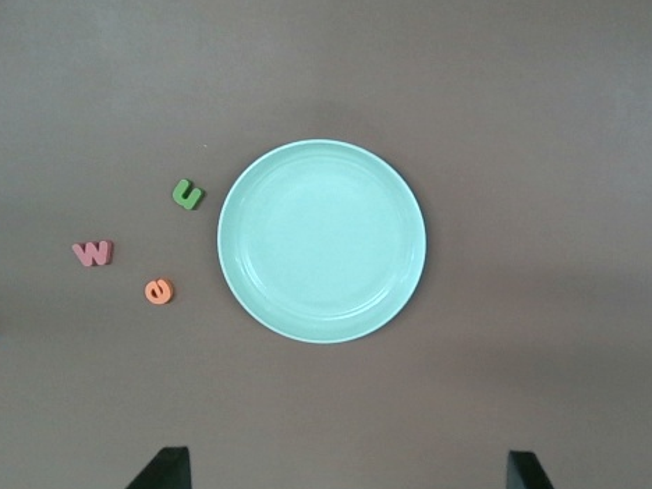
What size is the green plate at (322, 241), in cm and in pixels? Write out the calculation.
True span ≈ 19.9 cm
Edges: (218, 241), (427, 241)
Span in pixels = 427 - 218 = 209 px
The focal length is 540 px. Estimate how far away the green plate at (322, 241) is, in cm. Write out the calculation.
Depth = focal length · true span / span in pixels = 540 · 19.9 / 209 = 51.4 cm
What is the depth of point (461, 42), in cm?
50.1
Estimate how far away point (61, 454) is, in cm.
59.3
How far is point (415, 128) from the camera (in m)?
0.52
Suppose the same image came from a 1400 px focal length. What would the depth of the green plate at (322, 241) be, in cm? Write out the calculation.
Depth = focal length · true span / span in pixels = 1400 · 19.9 / 209 = 133.3 cm
